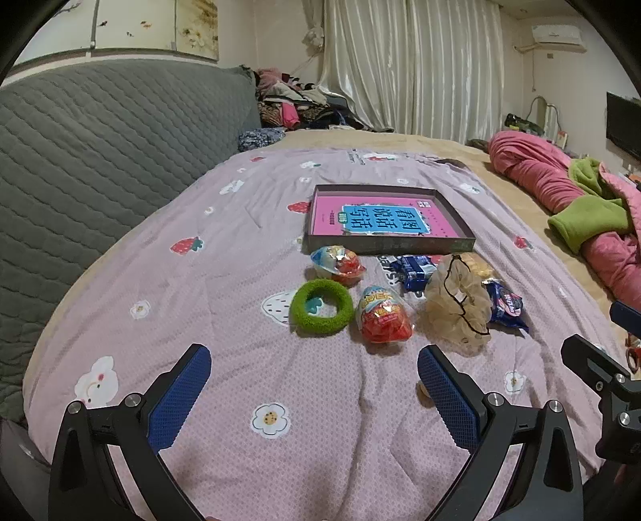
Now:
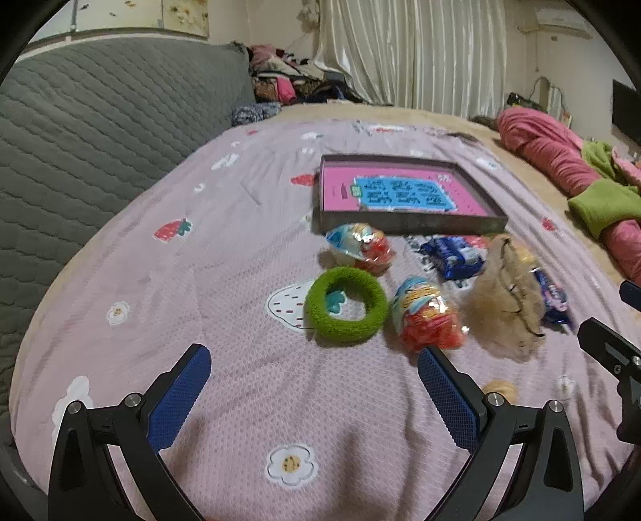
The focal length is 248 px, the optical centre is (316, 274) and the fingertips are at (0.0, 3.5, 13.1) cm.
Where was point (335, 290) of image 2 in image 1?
[315, 296]
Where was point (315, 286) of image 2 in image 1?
[298, 293]
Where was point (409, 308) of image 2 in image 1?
[365, 308]
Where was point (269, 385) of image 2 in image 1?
[259, 362]
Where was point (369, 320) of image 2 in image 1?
[337, 318]
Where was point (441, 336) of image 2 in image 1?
[390, 330]
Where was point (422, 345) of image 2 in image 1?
[374, 337]
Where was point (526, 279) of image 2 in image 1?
[473, 288]
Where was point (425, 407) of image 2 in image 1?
[376, 383]
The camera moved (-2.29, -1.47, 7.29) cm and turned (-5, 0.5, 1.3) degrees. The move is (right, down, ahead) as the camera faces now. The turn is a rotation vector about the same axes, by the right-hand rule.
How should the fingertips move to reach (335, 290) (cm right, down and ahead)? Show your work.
In image 1: (315, 296)
Lens distortion: small
Corrected for the turn = (315, 296) rotated by (5, -0.5, -1.3) degrees = (313, 274)
Parallax in x = 313 - 335 = -22 px
Pixels from centre = 313 - 316 = -3 px
Depth = (focal length · move right - pixels from centre · move ahead) / parallax = (248 · (-2.29) - (-3) · 7.29) / (-22) = (-567.92 - (-21.87)) / (-22) = -546.05 / (-22) = 24.8 cm
Right of the camera = (x - centre x) · depth / focal length = (335 - 316) · 24.8 / 248 = 1.9 cm
Down from the camera = (y - centre y) · depth / focal length = (290 - 274) · 24.8 / 248 = 1.6 cm
Offset = (right, down, depth) - fingertips = (1.9, 1.6, 24.8) - (0.0, 3.5, 13.1) = (1.9, -1.9, 11.7) cm
Would the fingertips close on that exact spot? no
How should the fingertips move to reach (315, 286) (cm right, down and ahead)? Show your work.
In image 1: (298, 293)
Lens distortion: small
Corrected for the turn = (298, 293) rotated by (5, -0.5, -1.3) degrees = (296, 272)
Parallax in x = 296 - 315 = -19 px
Pixels from centre = 296 - 316 = -20 px
Depth = (focal length · move right - pixels from centre · move ahead) / parallax = (248 · (-2.29) - (-20) · 7.29) / (-19) = (-567.92 - (-145.8)) / (-19) = -422.12 / (-19) = 22.2 cm
Right of the camera = (x - centre x) · depth / focal length = (315 - 316) · 22.2 / 248 = -0.1 cm
Down from the camera = (y - centre y) · depth / focal length = (286 - 274) · 22.2 / 248 = 1.1 cm
Offset = (right, down, depth) - fingertips = (-0.1, 1.1, 22.2) - (0.0, 3.5, 13.1) = (-0.1, -2.4, 9.1) cm
Would the fingertips close on that exact spot? no
